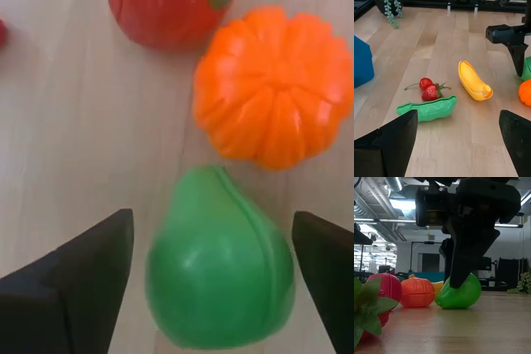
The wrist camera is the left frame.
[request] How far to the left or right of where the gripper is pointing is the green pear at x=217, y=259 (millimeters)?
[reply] I'd say 2 mm left.
